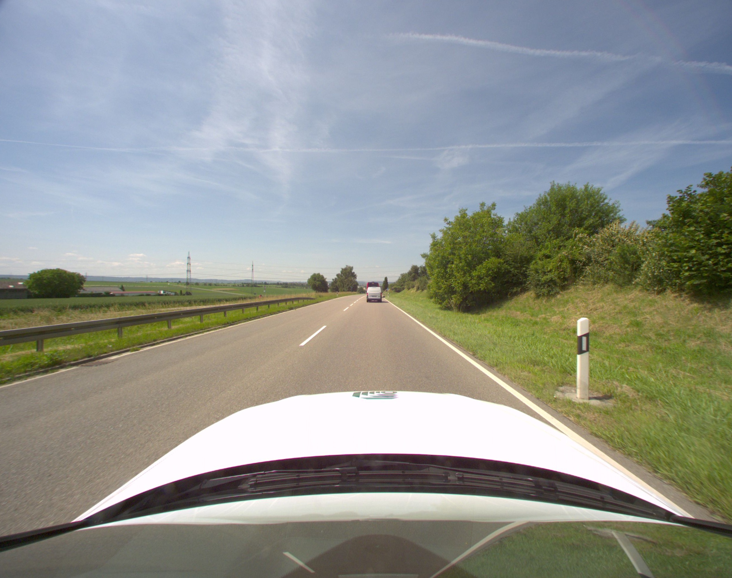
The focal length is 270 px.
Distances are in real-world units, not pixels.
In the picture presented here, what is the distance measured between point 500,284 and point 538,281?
384cm

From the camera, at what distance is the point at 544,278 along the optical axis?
13.5 meters

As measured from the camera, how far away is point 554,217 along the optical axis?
57.9ft

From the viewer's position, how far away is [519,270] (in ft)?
54.0

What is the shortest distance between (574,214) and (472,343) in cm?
1615

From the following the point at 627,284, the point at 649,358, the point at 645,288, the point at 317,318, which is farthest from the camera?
the point at 317,318

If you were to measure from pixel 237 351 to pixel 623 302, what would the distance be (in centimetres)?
1212

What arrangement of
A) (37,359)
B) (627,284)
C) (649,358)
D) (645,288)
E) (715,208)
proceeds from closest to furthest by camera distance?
(37,359) < (649,358) < (715,208) < (645,288) < (627,284)

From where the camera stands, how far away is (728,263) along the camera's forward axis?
6.87 meters

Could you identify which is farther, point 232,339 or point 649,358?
point 232,339

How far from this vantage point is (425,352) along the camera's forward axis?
649 cm

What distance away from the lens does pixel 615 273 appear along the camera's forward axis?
1083 cm

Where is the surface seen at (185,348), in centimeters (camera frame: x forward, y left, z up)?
(727, 494, -161)

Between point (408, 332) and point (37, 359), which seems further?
point (408, 332)

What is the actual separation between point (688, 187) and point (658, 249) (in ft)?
5.62

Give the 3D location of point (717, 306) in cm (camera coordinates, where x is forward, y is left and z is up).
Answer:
(685, -867, -46)

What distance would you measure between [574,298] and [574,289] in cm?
106

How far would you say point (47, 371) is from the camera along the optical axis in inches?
208

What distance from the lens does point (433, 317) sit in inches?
507

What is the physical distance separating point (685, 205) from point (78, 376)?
1469cm

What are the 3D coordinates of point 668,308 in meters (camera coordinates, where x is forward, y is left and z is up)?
(7.82, -8.47, -0.58)

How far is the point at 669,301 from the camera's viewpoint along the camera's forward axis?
26.4 ft

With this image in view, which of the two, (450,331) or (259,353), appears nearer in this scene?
(259,353)
